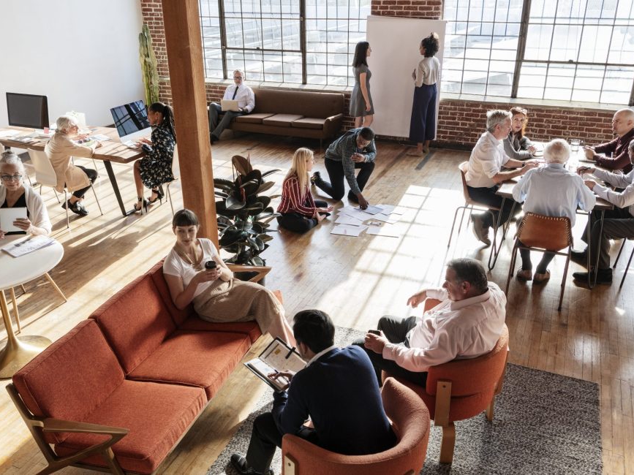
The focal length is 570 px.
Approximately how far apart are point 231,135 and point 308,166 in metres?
4.71

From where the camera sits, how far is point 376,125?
31.7 ft

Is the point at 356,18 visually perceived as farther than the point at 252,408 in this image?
Yes

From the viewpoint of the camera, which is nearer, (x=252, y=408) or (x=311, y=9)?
(x=252, y=408)

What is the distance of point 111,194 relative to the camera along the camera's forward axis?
7623mm

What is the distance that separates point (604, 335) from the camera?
4484 mm

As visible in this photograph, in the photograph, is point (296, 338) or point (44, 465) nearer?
point (296, 338)

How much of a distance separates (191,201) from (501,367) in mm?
2515

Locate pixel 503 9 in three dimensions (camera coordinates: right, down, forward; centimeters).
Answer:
(287, -351, 874)

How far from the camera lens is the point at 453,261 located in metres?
3.00

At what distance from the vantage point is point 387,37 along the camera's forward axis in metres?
9.09

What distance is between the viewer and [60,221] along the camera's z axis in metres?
6.74

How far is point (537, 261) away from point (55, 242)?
442cm

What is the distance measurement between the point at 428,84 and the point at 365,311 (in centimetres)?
505

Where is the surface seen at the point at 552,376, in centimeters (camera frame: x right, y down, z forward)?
(165, 98, 398)

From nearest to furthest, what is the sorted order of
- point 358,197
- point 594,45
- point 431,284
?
point 431,284, point 358,197, point 594,45

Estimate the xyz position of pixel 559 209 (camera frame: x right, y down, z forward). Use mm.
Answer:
(2032, -236, 4750)

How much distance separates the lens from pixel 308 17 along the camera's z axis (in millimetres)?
10047

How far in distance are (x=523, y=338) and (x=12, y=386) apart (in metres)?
3.53

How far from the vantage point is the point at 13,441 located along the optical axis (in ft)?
11.3

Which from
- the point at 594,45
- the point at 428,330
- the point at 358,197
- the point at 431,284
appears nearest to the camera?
the point at 428,330

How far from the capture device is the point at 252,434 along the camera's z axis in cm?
305

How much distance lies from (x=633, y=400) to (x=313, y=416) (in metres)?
2.48
